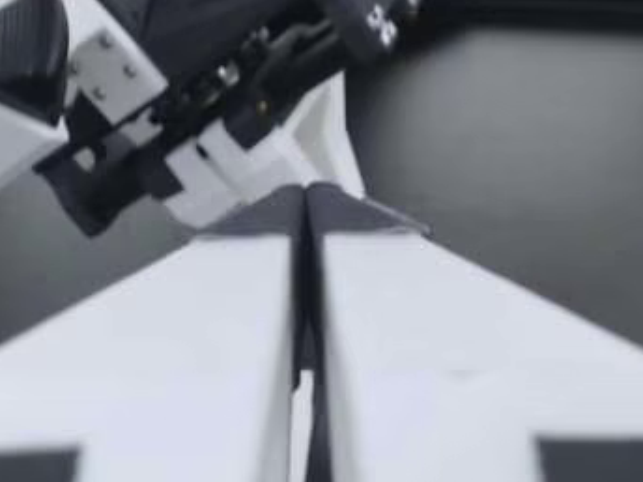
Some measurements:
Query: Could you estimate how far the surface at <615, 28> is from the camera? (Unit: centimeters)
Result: 73.5 centimeters
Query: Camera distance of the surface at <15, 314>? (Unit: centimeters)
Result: 51.5 centimeters
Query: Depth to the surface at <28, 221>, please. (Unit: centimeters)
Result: 56.5 centimeters
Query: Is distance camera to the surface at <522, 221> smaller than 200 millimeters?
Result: no
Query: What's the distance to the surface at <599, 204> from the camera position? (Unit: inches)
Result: 23.3 inches
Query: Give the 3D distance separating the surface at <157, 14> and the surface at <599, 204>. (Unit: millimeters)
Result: 309 millimeters
